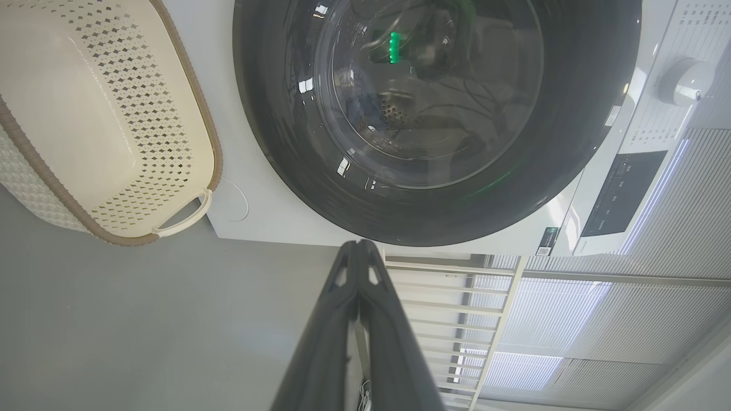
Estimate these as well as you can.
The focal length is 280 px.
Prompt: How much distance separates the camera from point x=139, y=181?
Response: 39.8 cm

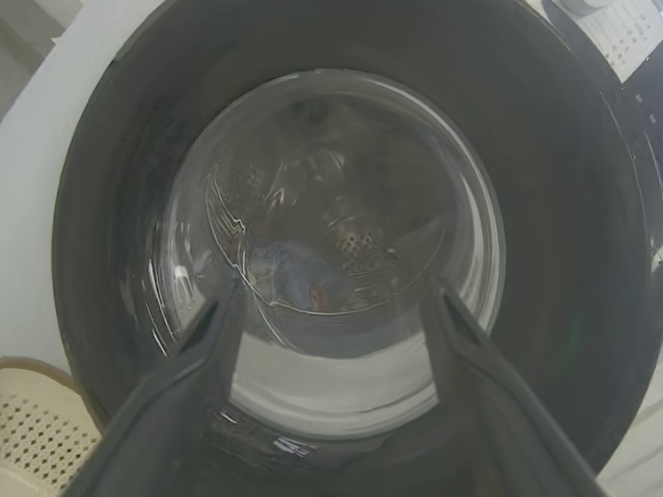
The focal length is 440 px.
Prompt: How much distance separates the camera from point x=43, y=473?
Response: 46.7 cm

